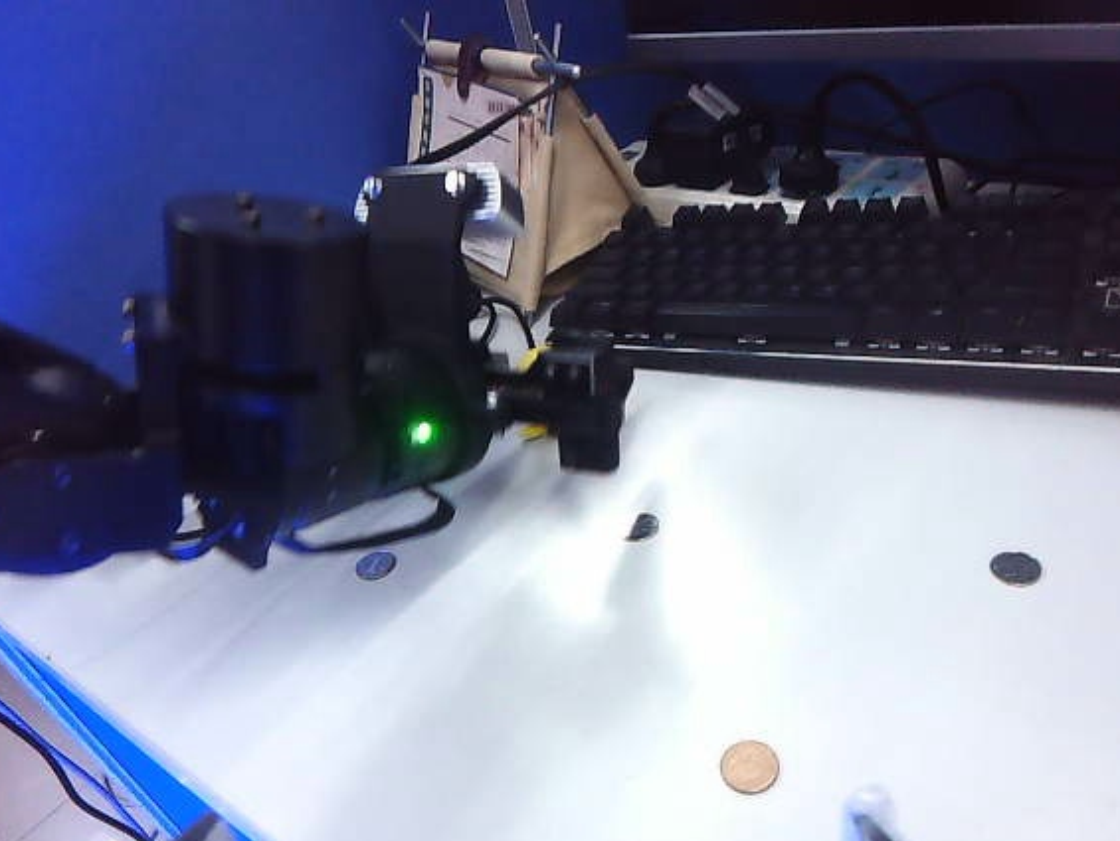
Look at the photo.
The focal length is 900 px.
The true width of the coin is 2 centimeters.
